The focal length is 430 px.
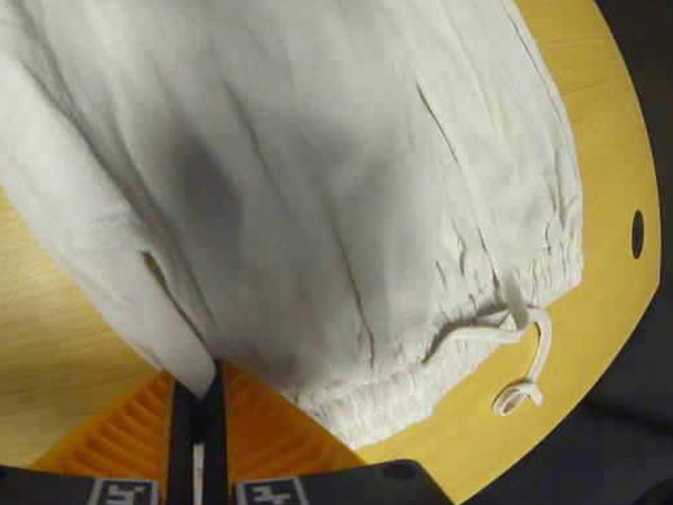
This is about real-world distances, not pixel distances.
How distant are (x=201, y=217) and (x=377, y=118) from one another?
88 mm

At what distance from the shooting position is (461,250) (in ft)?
0.676

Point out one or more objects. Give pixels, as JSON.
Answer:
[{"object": "waist", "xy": [395, 385]}]

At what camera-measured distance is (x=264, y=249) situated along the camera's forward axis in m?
0.145

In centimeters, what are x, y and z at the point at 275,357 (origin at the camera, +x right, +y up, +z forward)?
(-2.1, -4.5, 15.3)

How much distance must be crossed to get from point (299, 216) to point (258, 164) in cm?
2.6

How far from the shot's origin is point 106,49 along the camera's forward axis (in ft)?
0.346

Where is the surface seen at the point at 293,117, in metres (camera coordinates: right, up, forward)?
(-0.014, 0.056, 0.147)

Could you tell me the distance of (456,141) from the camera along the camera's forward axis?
0.652 ft

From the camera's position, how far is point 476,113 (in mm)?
205

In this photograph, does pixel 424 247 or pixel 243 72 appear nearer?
pixel 243 72

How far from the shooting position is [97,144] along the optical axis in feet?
0.356

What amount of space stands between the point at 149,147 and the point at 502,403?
27.6cm

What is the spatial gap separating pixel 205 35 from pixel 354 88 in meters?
0.065

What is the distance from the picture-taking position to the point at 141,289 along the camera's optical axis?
0.118m

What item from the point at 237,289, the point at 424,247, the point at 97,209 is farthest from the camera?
the point at 424,247

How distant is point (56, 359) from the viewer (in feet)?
0.390

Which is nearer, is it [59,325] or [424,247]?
[59,325]
